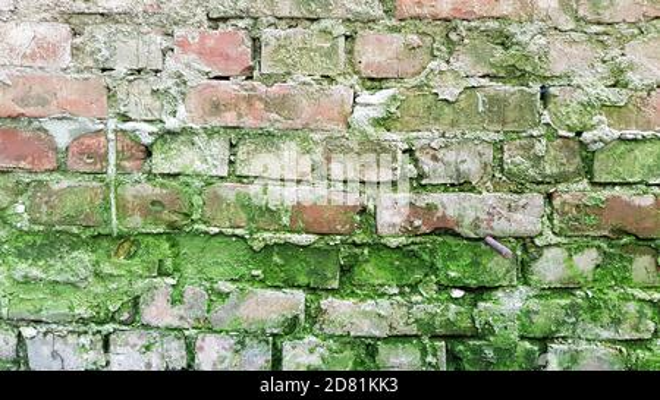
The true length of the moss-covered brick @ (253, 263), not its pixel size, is 0.25 m.
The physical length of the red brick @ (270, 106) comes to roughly 0.25 m.
